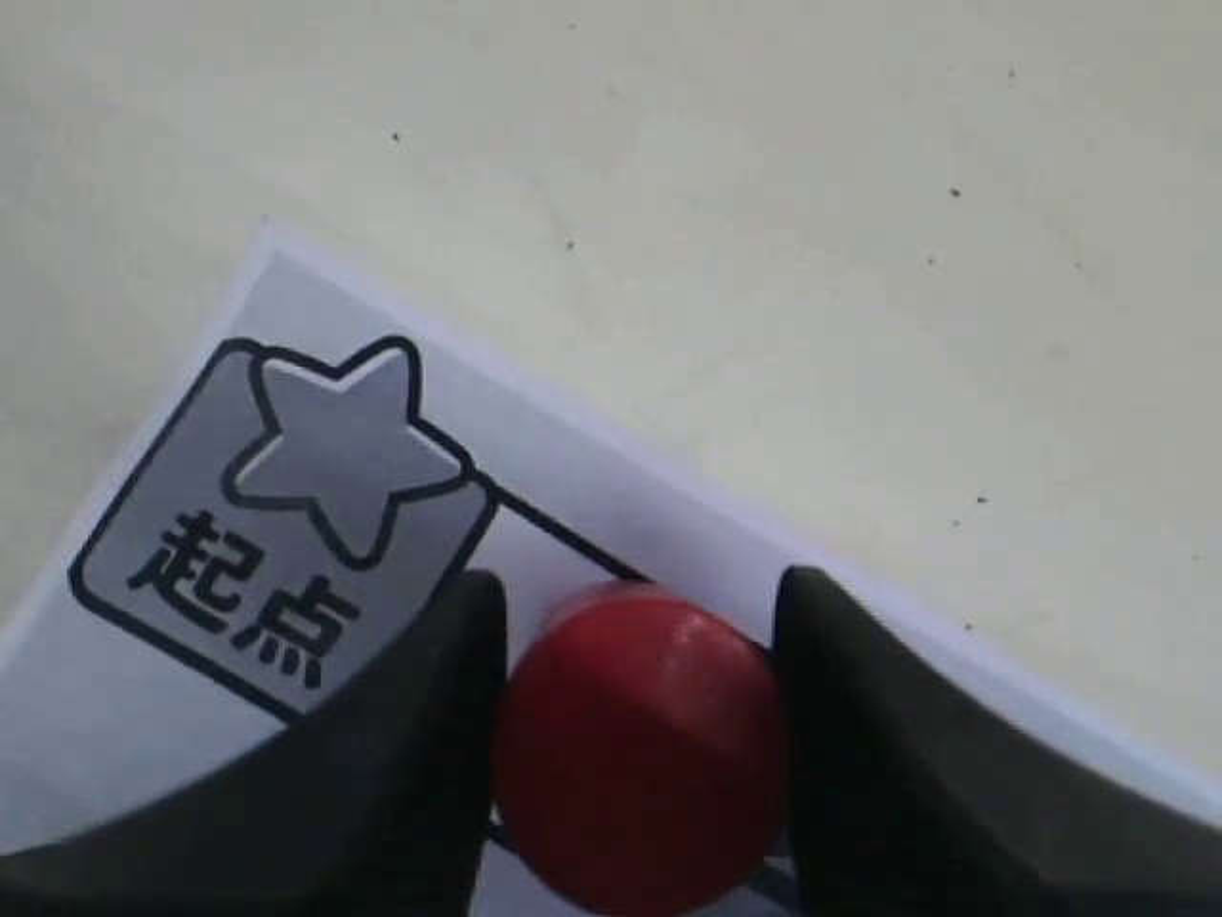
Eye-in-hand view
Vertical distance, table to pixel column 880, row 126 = 0 mm
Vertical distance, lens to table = 160 mm
